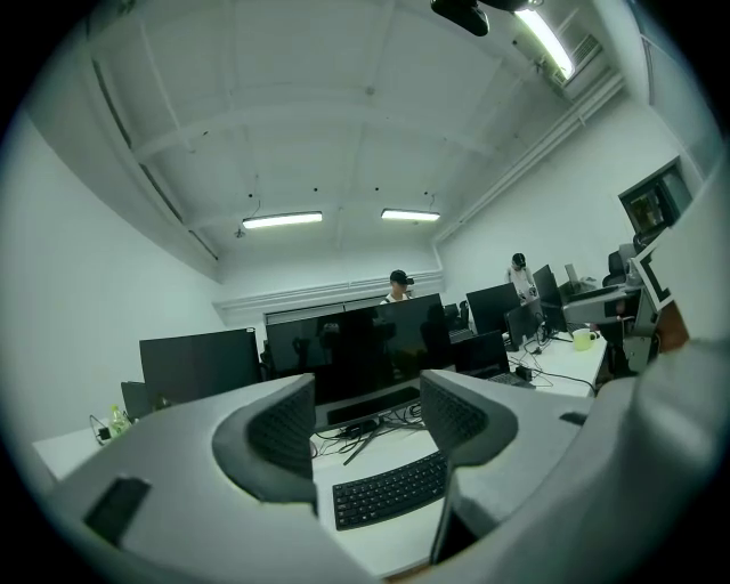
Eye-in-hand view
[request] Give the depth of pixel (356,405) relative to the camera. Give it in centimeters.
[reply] 48.5 centimeters
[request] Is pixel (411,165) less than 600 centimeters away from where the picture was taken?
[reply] Yes
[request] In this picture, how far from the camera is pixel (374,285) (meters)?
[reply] 3.884 meters
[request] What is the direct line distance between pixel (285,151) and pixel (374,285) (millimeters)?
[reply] 3003 millimeters
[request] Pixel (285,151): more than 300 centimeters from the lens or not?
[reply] No
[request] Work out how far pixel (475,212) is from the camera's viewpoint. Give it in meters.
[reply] 2.999 meters
